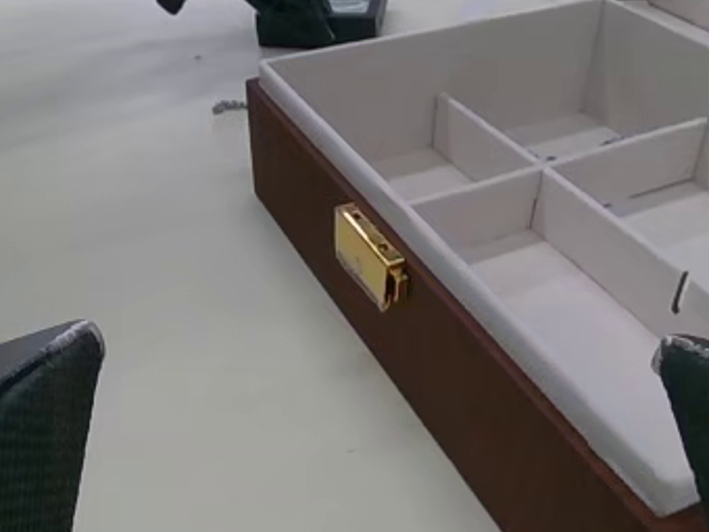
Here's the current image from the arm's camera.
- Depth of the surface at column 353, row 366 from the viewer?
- I'd say 10.2 in.
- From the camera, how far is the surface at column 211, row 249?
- Roughly 12.2 in from the viewpoint.
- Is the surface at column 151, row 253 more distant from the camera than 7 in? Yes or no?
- Yes.
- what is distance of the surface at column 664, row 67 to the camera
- Estimated at 13.3 in.
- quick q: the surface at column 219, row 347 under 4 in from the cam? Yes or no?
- No.
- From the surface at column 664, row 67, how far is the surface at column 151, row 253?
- Best guess: 8.6 in.
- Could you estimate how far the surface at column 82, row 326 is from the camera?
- It's about 3.7 in away.
